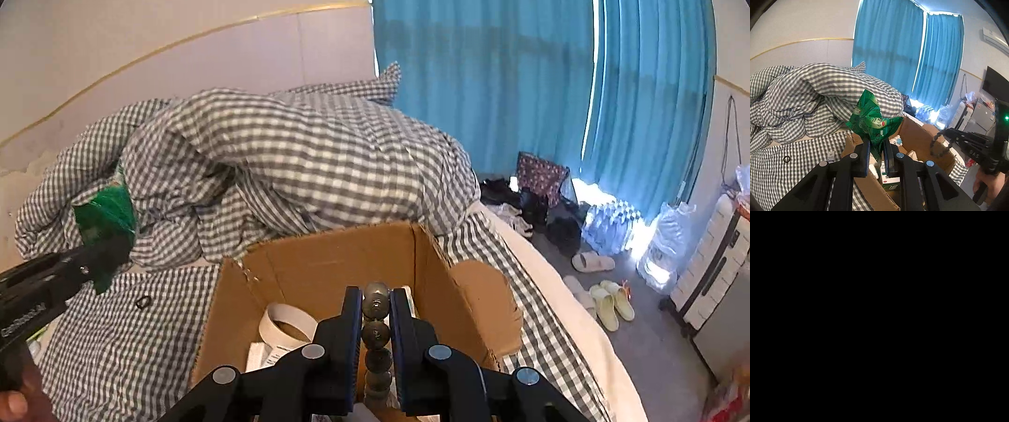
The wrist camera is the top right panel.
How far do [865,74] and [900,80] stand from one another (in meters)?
1.646

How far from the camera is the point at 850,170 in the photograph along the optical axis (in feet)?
0.199

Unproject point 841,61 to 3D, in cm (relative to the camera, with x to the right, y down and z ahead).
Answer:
(-44.6, -64.2, 112.4)

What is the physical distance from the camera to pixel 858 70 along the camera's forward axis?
0.873m

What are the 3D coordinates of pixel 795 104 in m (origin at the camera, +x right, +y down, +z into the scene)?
(-0.352, -0.032, 0.335)

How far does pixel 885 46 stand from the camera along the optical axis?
1402 mm

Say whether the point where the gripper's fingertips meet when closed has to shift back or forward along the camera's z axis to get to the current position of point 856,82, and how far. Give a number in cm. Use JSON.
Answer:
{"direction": "forward", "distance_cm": 21.0}

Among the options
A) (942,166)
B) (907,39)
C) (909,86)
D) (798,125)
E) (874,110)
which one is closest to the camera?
(874,110)

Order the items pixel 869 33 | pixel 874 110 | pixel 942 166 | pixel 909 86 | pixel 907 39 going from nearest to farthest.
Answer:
pixel 874 110 < pixel 942 166 < pixel 869 33 < pixel 907 39 < pixel 909 86

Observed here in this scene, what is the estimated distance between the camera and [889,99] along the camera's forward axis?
0.402 m

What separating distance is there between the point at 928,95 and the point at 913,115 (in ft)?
2.431

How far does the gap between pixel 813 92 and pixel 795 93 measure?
3.44 inches

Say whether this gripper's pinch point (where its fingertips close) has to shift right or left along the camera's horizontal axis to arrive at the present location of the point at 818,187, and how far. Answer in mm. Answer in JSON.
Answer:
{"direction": "left", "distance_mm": 35}

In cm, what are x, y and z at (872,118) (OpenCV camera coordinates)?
(-0.4, 0.8, 10.7)

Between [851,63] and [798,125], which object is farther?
[851,63]

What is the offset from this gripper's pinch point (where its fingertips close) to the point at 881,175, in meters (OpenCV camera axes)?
(0.016, 0.144, 0.106)

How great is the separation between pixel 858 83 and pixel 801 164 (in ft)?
1.362

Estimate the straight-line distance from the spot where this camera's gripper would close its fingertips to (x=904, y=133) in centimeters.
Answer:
32.7

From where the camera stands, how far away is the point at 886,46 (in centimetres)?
141.6

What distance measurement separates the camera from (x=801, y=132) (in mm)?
391

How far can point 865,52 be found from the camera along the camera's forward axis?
50.56 inches

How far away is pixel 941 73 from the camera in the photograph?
65.86 inches

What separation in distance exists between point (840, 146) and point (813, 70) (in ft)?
1.118

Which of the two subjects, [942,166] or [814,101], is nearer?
[942,166]

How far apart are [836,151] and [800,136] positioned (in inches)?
8.46

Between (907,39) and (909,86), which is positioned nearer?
(907,39)

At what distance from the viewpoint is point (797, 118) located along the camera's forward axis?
0.361 meters
